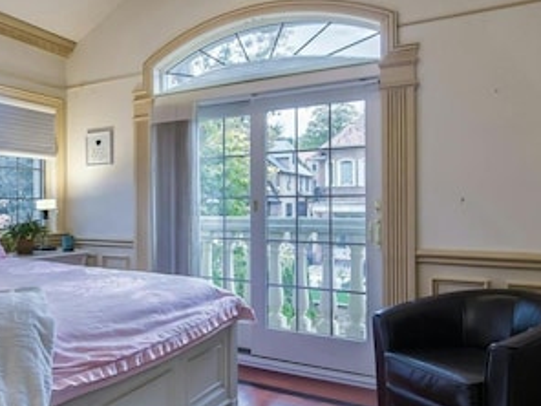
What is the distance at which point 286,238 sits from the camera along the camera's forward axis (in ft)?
12.3

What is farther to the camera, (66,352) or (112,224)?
(112,224)

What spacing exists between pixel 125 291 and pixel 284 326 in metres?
1.91

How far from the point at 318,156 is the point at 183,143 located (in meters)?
1.07

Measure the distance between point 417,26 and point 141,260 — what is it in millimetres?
2642

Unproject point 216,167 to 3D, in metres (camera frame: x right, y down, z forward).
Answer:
(-0.45, -0.28, 3.96)

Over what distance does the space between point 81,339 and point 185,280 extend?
2.88ft

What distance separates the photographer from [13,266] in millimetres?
2775

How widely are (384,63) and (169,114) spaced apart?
5.39 feet

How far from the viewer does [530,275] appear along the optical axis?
3.15m

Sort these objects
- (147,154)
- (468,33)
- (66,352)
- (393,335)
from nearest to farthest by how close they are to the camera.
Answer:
(66,352), (393,335), (468,33), (147,154)

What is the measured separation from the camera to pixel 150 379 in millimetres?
1901

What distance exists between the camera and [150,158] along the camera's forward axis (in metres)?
4.06

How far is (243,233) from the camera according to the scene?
12.8 feet

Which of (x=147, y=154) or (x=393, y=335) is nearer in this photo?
(x=393, y=335)

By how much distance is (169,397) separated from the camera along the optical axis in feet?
6.68

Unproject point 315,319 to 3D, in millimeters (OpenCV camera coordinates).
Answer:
(283, 830, 3675)

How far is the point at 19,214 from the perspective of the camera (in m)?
4.11

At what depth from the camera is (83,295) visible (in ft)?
6.38

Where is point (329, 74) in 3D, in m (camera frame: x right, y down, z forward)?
(0.37, -0.88, 3.56)

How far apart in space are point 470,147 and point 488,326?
1.05 metres

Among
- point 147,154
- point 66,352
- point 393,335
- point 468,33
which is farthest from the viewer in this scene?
point 147,154

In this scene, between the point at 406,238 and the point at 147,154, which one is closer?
the point at 406,238
